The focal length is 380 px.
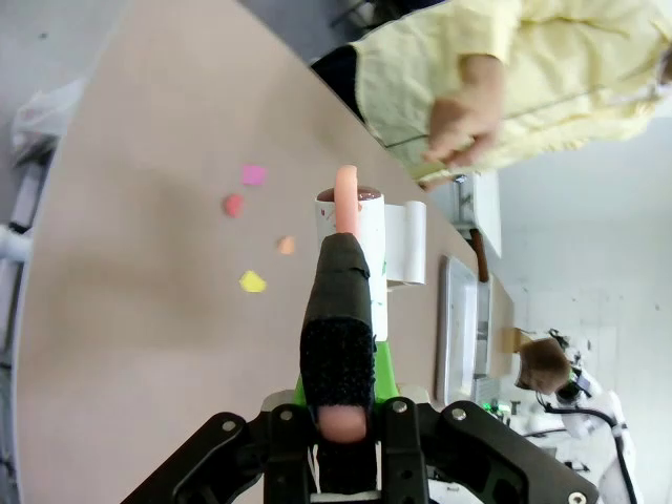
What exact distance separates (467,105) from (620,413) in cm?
103.0

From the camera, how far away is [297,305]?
408mm

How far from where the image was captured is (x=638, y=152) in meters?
2.415

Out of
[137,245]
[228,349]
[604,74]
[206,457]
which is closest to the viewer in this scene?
[206,457]

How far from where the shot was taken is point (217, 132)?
0.316 metres

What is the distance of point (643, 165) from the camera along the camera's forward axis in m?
2.508

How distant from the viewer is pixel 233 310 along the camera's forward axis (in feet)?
1.077

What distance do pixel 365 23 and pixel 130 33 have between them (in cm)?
288.9

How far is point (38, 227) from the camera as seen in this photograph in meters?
0.181

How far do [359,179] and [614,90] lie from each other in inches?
20.02

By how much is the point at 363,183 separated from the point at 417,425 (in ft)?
1.590

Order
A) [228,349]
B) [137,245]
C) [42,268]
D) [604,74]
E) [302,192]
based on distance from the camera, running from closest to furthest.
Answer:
1. [42,268]
2. [137,245]
3. [228,349]
4. [302,192]
5. [604,74]

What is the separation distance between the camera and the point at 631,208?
3.038 meters

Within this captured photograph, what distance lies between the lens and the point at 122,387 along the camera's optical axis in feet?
0.755

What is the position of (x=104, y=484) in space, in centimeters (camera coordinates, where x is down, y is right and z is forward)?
(15.3, -17.1, 20.3)

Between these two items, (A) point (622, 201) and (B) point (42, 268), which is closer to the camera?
(B) point (42, 268)

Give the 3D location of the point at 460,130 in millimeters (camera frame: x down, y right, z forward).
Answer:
(-171, 142, 424)

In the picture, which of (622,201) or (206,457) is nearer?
(206,457)

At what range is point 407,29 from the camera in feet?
1.976

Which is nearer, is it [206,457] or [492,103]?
[206,457]

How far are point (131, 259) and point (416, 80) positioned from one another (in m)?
0.606

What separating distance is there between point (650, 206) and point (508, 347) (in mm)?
2255

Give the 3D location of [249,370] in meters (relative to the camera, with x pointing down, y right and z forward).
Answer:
(0.093, -0.088, 0.342)
